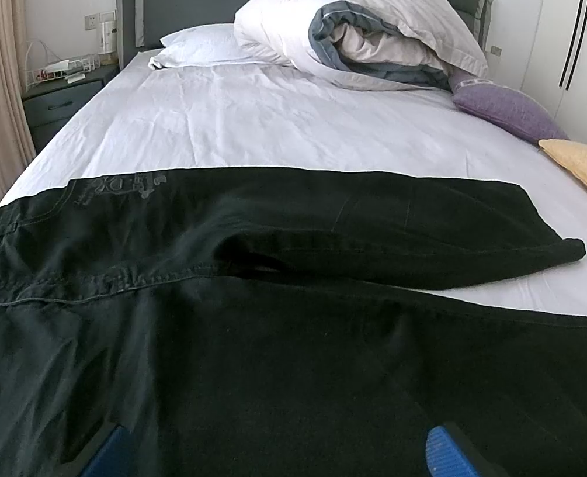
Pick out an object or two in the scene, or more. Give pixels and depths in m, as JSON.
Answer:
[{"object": "rolled duvet", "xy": [371, 32], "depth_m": 0.895}, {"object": "purple cushion", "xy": [506, 108], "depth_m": 0.852}]

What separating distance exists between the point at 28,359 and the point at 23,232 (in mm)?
156

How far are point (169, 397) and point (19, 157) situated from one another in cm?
168.7

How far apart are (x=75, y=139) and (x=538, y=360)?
30.20 inches

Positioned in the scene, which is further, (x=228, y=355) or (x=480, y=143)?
(x=480, y=143)

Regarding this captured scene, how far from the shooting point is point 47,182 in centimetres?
45.8

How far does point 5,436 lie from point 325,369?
0.698ft

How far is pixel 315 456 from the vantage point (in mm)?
168

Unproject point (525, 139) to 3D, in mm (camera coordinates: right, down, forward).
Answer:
(634, -307, 833)

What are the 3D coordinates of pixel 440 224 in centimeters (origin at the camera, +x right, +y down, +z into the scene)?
(15.8, -2.1, 37.2)

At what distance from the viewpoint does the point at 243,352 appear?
215 mm

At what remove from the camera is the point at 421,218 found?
0.37 m

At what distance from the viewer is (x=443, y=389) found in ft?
0.69

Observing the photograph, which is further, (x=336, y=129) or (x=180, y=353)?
(x=336, y=129)

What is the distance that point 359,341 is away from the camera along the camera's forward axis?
235mm

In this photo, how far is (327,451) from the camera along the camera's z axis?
17.1 centimetres

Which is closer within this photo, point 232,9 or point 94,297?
point 94,297

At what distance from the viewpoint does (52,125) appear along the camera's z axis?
4.458 ft
